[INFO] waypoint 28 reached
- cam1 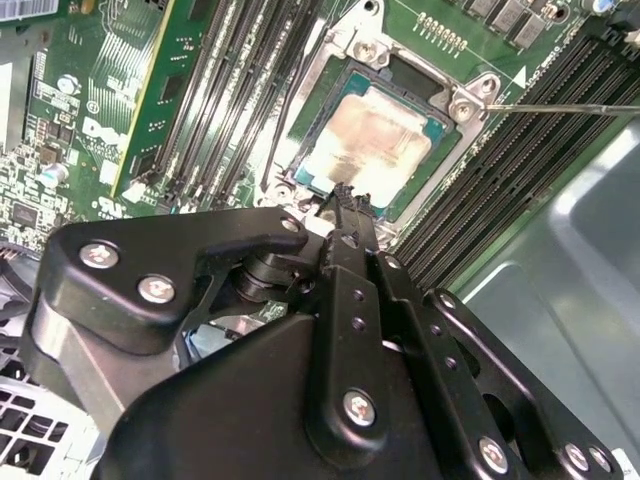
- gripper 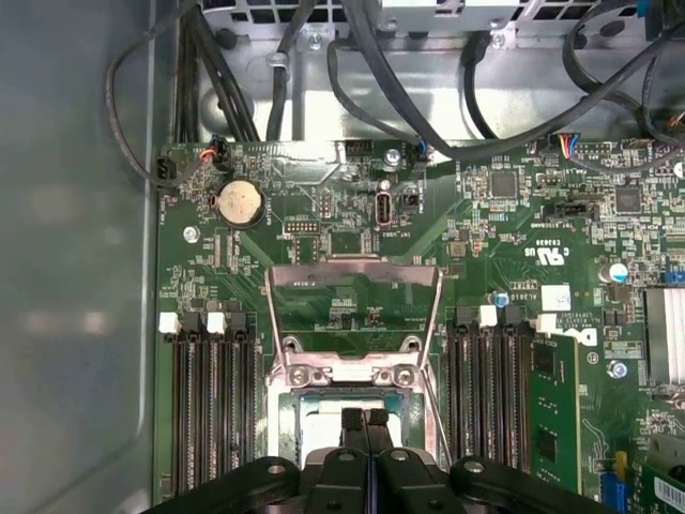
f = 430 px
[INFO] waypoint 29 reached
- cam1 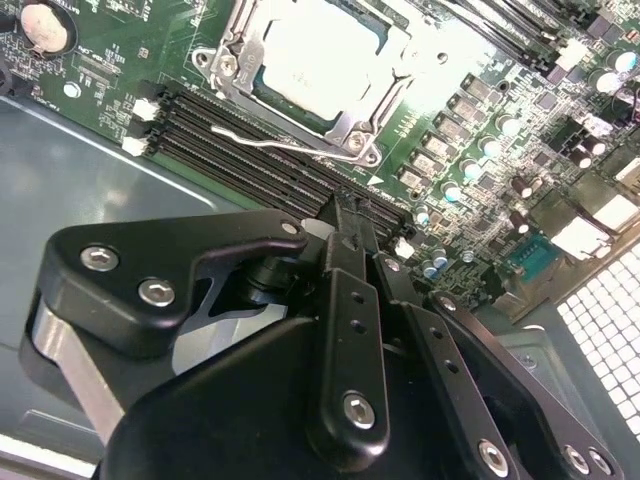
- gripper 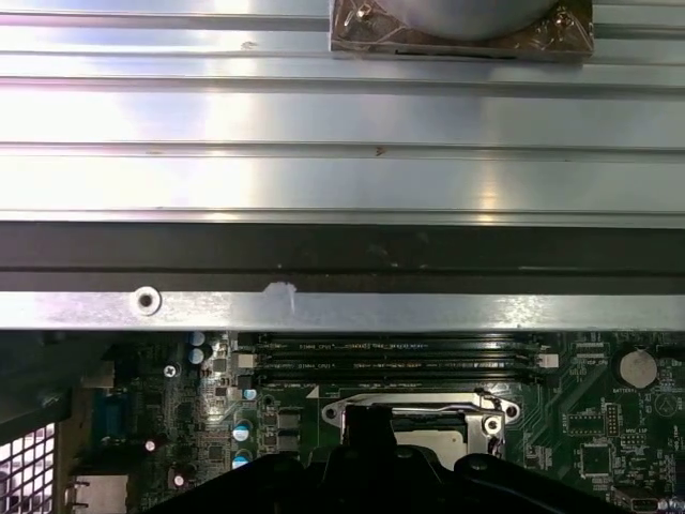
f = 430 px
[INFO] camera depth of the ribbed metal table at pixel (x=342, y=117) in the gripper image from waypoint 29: 256 millimetres
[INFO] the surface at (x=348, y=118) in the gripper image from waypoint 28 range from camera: 215 millimetres
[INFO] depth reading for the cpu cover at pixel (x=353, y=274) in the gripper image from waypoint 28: 193 millimetres
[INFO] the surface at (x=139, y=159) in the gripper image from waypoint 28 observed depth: 188 millimetres
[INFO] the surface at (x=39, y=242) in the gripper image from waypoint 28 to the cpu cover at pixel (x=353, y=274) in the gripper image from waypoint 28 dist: 118 millimetres
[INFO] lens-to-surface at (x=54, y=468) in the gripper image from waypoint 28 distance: 131 millimetres
